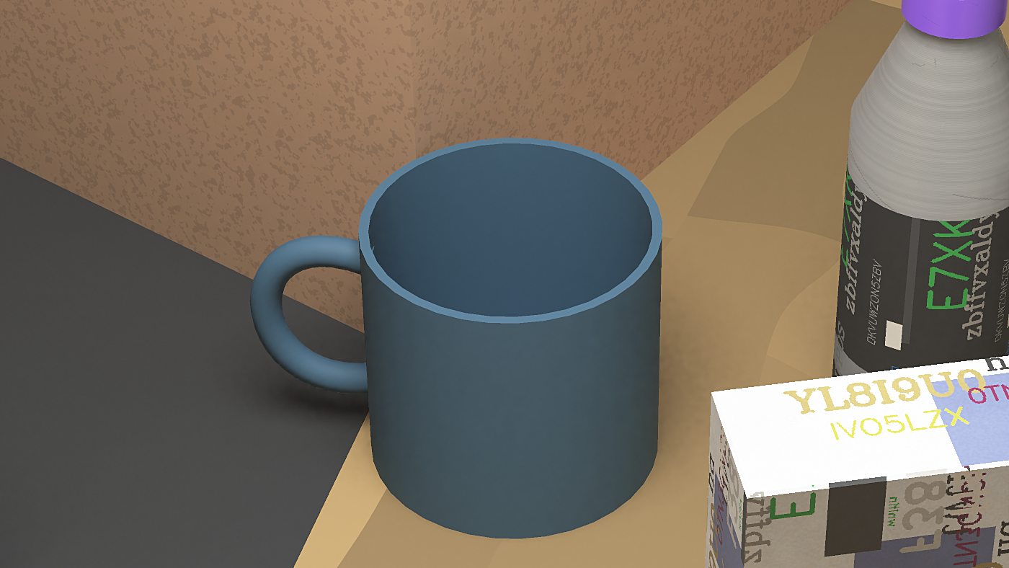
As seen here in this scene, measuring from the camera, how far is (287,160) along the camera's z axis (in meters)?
0.955

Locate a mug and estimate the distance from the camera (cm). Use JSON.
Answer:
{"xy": [496, 383], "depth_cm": 86.2}

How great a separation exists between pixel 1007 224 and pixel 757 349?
12.8cm

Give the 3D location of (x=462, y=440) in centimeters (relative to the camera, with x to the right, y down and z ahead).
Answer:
(-1.3, 4.7, 87.9)

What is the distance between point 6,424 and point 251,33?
0.487 feet

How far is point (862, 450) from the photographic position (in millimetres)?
670

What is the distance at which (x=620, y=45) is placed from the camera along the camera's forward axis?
3.260ft

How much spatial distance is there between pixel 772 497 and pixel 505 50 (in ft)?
1.002

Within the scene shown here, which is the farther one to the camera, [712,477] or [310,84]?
[310,84]

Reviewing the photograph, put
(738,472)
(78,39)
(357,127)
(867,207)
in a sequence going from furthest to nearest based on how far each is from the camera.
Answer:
1. (78,39)
2. (357,127)
3. (867,207)
4. (738,472)

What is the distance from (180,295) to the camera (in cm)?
99.6

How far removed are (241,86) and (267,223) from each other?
2.10 inches

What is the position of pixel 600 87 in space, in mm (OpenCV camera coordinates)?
(33, -66, 994)

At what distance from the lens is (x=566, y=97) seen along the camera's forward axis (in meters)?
0.977

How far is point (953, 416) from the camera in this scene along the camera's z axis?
26.72 inches

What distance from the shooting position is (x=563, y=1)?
952 mm

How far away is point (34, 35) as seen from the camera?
1.007 m

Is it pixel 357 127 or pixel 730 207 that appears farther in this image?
pixel 730 207
